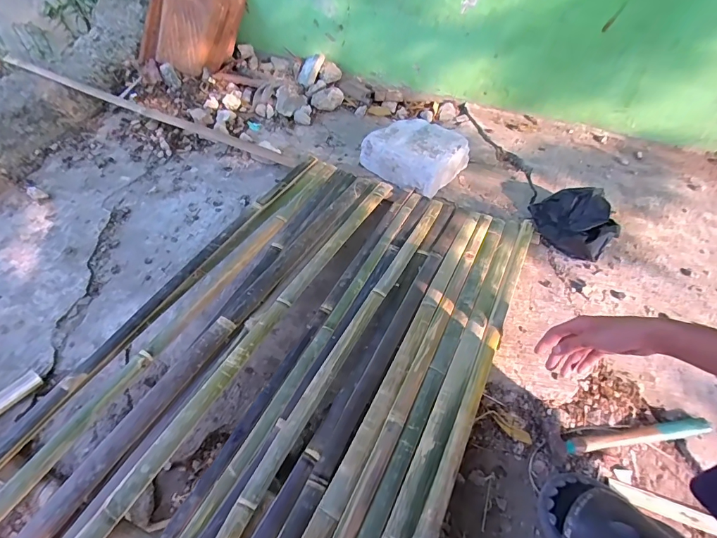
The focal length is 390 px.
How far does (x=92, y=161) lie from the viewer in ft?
3.554

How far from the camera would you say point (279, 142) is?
3.915 ft

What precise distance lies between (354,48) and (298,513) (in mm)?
1300

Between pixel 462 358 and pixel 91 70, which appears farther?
pixel 91 70

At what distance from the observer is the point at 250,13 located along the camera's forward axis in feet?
4.473

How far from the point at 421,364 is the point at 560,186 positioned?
67.6 centimetres

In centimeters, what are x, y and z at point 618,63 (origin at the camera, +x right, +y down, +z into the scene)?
(67.3, -53.3, 101.7)

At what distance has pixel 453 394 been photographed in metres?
0.640

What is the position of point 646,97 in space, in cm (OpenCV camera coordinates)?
(83.3, -49.6, 113.9)

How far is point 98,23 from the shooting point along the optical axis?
139.2 cm

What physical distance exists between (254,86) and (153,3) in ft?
1.373

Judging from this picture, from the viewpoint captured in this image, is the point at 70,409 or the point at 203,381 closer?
the point at 203,381

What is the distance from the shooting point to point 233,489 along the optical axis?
20.61 inches

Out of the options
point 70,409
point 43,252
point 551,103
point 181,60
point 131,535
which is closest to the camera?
point 131,535

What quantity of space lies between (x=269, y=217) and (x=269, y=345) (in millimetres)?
316

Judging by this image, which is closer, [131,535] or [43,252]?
[131,535]

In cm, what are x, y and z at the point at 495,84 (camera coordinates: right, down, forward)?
(41.8, -56.1, 120.0)

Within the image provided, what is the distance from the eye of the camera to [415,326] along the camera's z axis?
71.3cm

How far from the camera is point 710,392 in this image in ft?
2.438

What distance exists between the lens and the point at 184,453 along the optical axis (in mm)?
621

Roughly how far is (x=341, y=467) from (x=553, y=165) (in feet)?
3.147

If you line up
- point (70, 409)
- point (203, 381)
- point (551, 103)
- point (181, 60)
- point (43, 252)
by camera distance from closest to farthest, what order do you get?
point (203, 381) < point (70, 409) < point (43, 252) < point (551, 103) < point (181, 60)

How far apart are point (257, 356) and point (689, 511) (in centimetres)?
73.7
